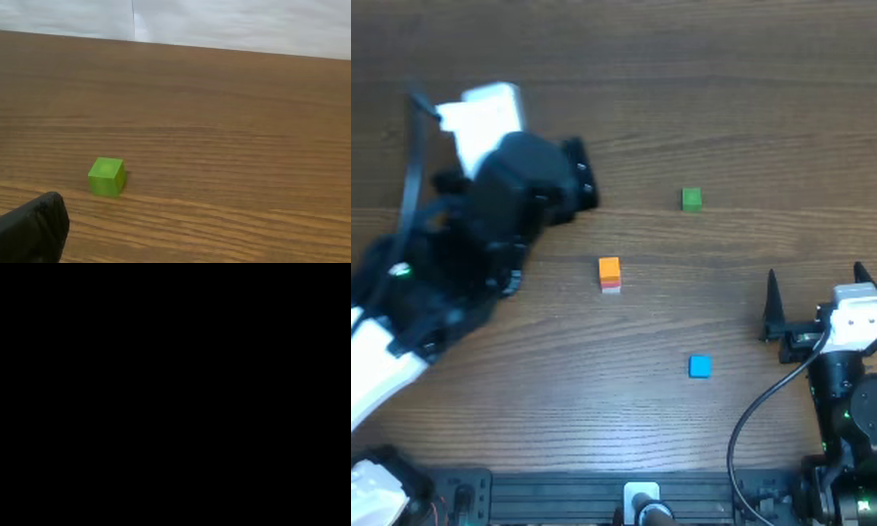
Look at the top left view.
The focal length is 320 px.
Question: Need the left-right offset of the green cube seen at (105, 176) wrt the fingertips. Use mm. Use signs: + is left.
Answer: 113

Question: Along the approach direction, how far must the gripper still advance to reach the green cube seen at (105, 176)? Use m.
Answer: 0.167

